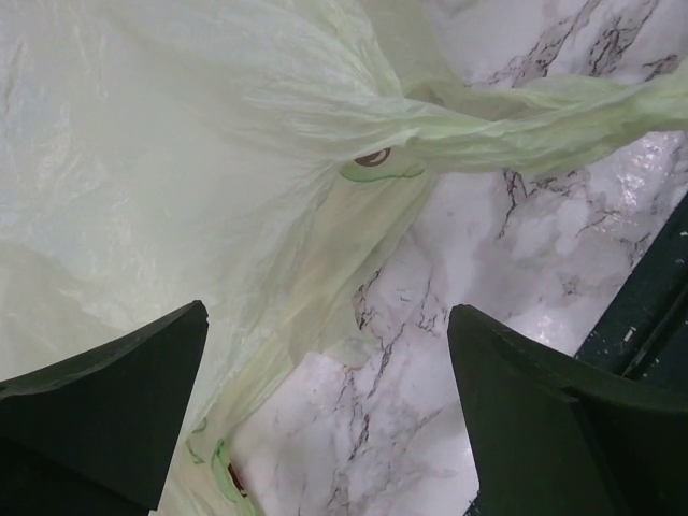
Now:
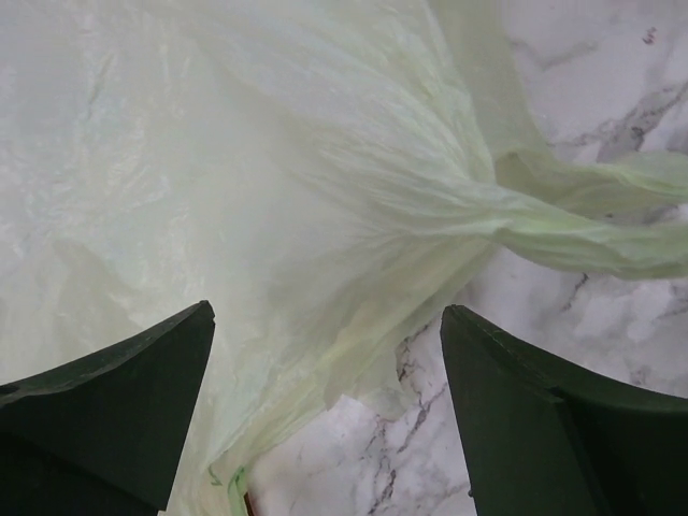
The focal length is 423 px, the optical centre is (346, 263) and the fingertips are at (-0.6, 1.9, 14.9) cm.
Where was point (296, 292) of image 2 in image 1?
[245, 247]
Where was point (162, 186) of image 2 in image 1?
[98, 173]
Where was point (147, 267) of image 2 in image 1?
[95, 256]
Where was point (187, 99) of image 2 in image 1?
[109, 79]
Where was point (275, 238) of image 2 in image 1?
[218, 199]
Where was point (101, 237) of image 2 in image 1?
[41, 233]
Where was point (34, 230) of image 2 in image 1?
out of view
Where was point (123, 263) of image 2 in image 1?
[68, 257]
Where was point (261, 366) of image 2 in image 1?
[224, 332]
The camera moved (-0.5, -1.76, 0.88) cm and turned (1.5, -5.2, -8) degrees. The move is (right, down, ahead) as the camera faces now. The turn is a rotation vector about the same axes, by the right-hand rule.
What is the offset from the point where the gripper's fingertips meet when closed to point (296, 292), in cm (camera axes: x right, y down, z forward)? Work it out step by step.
Same point in image 1: (245, 247)
Lens distortion: small
Without the rotation = (245, 247) rotated by (-1.5, 5.2, 8) degrees = (287, 247)
Disparity in y = 247 - 292 = -45 px
Pixels from centre = 247 - 263 = -16 px
Depth = (focal length · move down - pixels from centre · move ahead) / disparity = (423 · (-1.76) - (-16) · 0.88) / (-45) = (-744.48 - (-14.08)) / (-45) = -730.4 / (-45) = 16.2 cm
Right of the camera = (x - centre x) · depth / focal length = (296 - 346) · 16.2 / 423 = -1.9 cm
Down from the camera = (y - centre y) · depth / focal length = (292 - 263) · 16.2 / 423 = 1.1 cm
From the fingertips = (right, down, depth) - fingertips = (-1.9, 1.1, 16.2) - (-0.6, 1.9, 14.9) = (-1.3, -0.8, 1.3) cm
Is that point where the fingertips would close? maybe
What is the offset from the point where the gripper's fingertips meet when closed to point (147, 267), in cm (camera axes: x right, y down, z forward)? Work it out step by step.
Same point in image 1: (95, 256)
Lens distortion: small
Without the rotation = (95, 256) rotated by (-1.5, 5.2, 8) degrees = (147, 237)
Disparity in y = 237 - 267 = -30 px
Pixels from centre = 237 - 263 = -26 px
Depth = (focal length · move down - pixels from centre · move ahead) / disparity = (423 · (-1.76) - (-26) · 0.88) / (-30) = (-744.48 - (-22.88)) / (-30) = -721.6 / (-30) = 24.1 cm
Right of the camera = (x - centre x) · depth / focal length = (147 - 346) · 24.1 / 423 = -11.3 cm
Down from the camera = (y - centre y) · depth / focal length = (267 - 263) · 24.1 / 423 = 0.2 cm
From the fingertips = (right, down, depth) - fingertips = (-11.3, 0.2, 24.1) - (-0.6, 1.9, 14.9) = (-10.7, -1.7, 9.2) cm
Is that point where the fingertips would close? no
